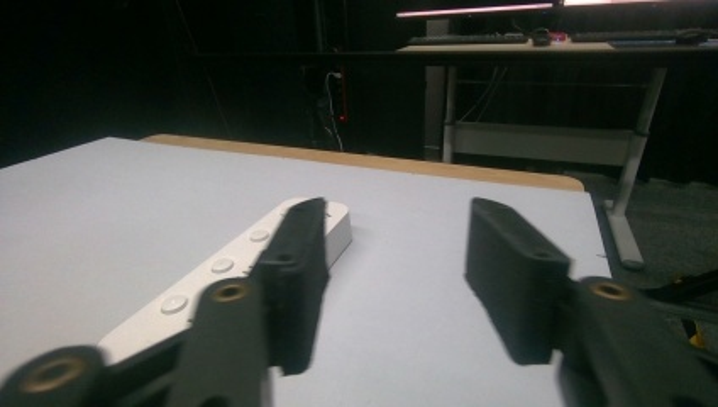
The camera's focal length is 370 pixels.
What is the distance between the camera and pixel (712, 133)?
1.88 metres
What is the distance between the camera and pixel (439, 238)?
0.34 metres
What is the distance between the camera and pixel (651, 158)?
2.04 metres
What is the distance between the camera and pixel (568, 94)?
2.00 metres
